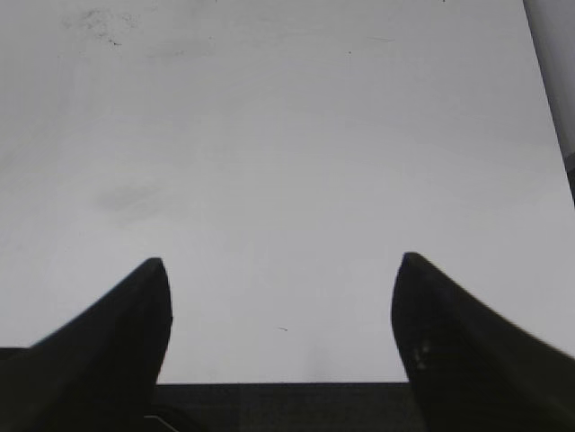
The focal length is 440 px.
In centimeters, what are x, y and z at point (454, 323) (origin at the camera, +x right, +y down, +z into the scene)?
(3.2, 2.4, 8.6)

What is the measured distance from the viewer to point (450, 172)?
391 mm

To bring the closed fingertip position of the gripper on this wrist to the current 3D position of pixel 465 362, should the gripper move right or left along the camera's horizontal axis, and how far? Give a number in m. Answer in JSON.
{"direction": "right", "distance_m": 0.033}

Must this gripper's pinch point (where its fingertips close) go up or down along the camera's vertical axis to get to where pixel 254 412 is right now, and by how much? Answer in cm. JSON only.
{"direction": "down", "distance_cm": 12.2}

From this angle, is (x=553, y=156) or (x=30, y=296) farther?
(x=553, y=156)

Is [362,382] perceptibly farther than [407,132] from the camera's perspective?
No

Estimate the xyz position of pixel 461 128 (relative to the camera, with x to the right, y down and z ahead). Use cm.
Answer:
(15.9, -6.6, 41.0)

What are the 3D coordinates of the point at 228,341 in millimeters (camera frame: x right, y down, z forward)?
(-45, 104, 324)

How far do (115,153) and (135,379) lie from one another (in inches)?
12.43

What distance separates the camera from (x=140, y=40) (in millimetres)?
427

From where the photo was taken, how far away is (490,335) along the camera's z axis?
80 millimetres

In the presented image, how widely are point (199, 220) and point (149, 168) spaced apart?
0.210 feet

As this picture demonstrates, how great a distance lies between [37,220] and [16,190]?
0.034 metres

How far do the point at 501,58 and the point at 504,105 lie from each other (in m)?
0.057

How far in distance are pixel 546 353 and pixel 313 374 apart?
0.265 metres

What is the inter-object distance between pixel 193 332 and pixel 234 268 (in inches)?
2.17

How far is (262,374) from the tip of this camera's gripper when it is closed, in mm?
220

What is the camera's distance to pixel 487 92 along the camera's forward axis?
42.8 cm

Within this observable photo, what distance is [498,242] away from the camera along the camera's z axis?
0.368m

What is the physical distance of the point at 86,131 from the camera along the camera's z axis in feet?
1.264

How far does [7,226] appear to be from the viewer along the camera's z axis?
349 mm

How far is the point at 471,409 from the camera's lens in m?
0.078

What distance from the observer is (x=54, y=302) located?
1.076 ft

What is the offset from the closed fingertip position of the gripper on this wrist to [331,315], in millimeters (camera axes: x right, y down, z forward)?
(33, 62, 215)

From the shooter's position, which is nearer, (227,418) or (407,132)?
(227,418)
